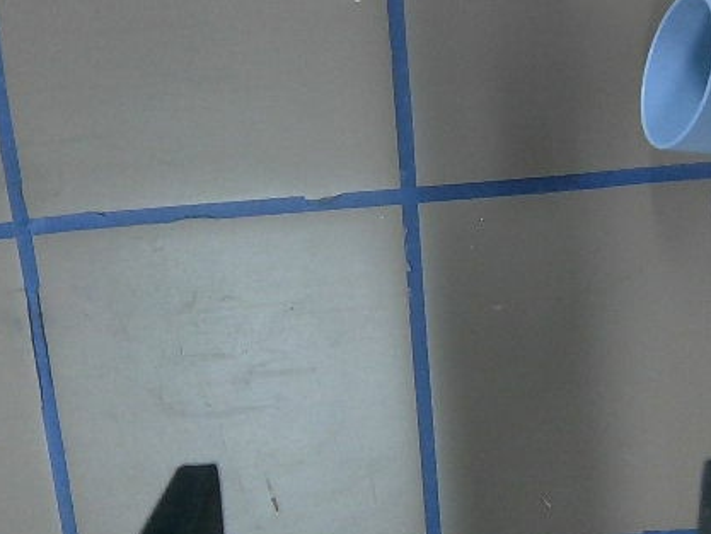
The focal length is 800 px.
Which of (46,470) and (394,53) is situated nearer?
(394,53)

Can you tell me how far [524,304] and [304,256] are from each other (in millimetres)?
139

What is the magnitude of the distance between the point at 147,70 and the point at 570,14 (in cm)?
25.1

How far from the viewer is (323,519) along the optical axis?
520 mm

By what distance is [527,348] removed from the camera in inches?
19.45

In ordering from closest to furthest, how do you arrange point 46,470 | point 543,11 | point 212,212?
1. point 543,11
2. point 212,212
3. point 46,470

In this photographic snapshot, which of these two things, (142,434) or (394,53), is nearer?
(394,53)

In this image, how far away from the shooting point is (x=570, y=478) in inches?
19.91

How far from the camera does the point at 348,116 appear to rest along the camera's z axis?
1.571 feet

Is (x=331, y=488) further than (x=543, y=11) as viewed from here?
Yes

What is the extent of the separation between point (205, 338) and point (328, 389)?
8.3 centimetres

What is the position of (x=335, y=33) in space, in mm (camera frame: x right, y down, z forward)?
(-12, -137, 472)

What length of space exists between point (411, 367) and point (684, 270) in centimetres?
17.9

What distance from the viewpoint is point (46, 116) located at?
0.490 m

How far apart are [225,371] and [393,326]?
0.109 meters

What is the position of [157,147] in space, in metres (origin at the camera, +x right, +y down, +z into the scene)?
(-0.118, -0.072, 0.489)

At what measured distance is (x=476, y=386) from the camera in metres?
0.500

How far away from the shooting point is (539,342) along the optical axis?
19.40 inches

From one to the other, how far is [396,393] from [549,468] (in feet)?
0.364

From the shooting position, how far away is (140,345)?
1.671 feet

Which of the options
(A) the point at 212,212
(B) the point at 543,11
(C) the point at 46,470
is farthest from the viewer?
(C) the point at 46,470

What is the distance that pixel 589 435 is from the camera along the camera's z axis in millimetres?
500

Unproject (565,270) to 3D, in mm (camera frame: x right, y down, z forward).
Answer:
(129, 2, 485)
